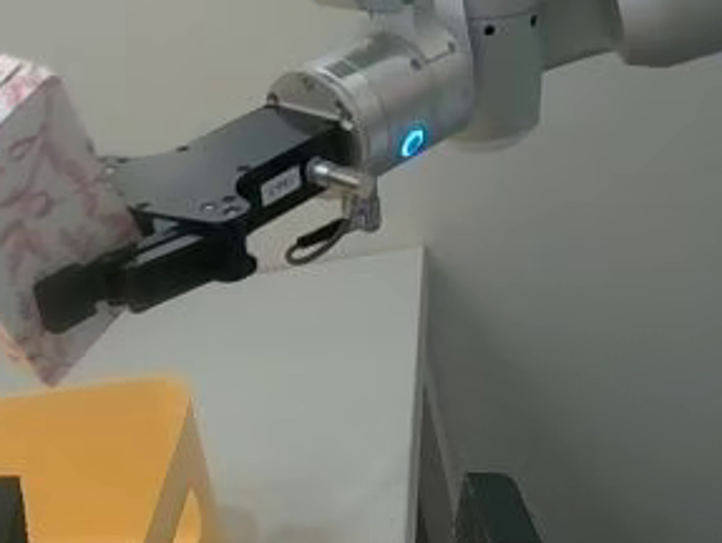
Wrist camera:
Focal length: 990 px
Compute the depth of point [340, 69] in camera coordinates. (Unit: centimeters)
40.9 cm

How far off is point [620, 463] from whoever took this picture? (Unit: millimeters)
1061 mm

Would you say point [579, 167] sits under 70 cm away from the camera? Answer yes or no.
no

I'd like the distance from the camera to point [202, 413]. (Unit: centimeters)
76.7 cm

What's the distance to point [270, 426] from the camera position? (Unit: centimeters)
73.5 cm

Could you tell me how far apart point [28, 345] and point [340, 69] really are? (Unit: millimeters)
167 mm

